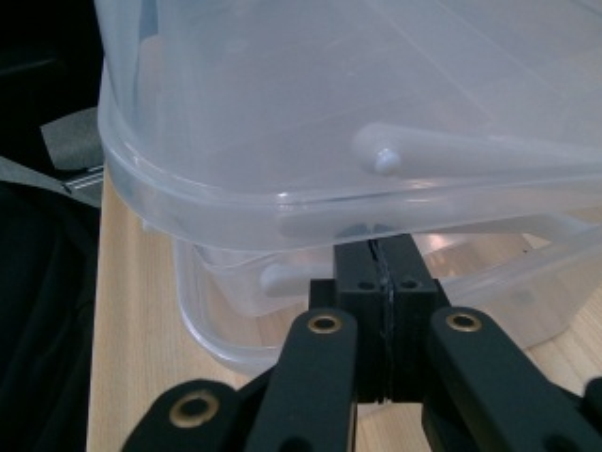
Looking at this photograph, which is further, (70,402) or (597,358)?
(70,402)

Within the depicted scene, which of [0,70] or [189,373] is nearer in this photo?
[189,373]

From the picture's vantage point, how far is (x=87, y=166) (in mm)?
1517

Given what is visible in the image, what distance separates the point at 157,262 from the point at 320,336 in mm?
250

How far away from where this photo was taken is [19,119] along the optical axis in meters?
0.470

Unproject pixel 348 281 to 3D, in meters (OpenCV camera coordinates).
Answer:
(0.010, 0.011, 0.080)

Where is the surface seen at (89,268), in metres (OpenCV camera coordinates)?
(-0.171, 0.034, 0.345)

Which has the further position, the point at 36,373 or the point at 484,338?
the point at 36,373

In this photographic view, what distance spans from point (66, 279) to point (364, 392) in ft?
1.023

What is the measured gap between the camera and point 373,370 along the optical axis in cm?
7.7

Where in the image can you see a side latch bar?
(461, 149)

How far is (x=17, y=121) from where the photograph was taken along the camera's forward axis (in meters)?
0.470

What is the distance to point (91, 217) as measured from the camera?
0.416 metres

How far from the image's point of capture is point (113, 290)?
285 mm

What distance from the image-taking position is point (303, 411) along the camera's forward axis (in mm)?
51

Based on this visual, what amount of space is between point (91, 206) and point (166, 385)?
0.283m

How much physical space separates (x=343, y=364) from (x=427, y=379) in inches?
0.85

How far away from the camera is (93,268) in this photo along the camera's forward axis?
34.5cm
